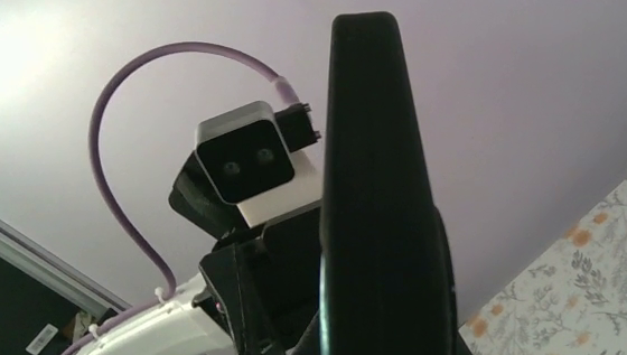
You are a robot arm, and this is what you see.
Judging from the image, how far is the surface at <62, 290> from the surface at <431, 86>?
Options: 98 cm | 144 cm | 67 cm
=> 67 cm
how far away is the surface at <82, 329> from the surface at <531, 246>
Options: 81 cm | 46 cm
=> 81 cm
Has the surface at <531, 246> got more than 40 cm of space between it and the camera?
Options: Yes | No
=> Yes
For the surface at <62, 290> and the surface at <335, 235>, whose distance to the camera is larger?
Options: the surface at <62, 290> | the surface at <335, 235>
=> the surface at <62, 290>
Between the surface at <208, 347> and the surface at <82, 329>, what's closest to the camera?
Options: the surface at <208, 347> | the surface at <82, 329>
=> the surface at <208, 347>
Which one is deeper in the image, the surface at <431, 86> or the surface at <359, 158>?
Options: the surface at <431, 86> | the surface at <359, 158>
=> the surface at <431, 86>
